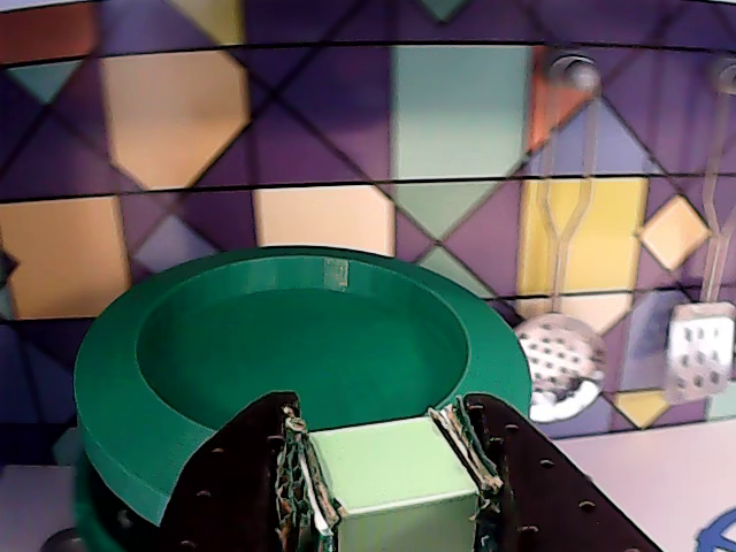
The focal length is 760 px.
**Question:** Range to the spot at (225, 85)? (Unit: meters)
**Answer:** about 0.310 meters

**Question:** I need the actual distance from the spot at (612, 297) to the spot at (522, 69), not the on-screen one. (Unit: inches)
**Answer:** about 5.0 inches

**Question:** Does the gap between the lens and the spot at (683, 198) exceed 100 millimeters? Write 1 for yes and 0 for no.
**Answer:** 1

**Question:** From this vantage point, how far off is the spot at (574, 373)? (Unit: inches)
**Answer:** about 14.4 inches

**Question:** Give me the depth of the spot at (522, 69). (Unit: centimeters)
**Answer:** about 32.2 centimeters

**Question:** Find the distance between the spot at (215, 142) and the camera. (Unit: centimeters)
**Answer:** about 31.9 centimeters

